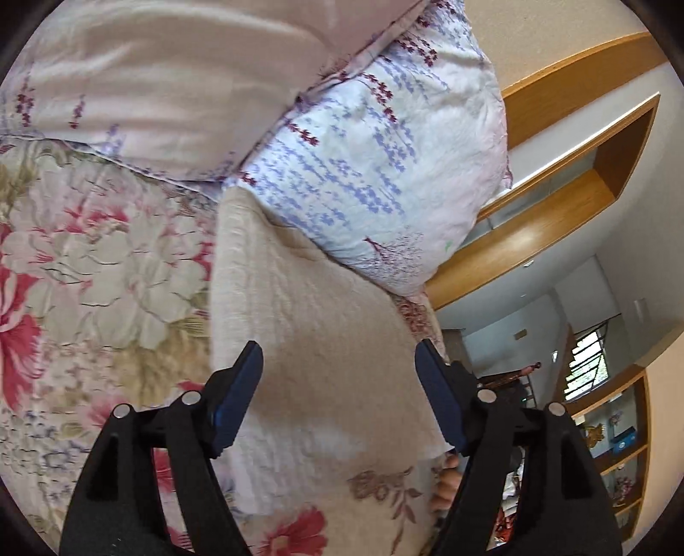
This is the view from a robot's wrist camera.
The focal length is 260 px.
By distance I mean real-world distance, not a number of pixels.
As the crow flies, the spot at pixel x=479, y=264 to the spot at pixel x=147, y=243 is 67.3 inches.
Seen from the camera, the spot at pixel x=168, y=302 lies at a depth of 5.9 inches.
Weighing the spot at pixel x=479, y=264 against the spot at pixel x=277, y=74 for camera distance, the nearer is the spot at pixel x=277, y=74.
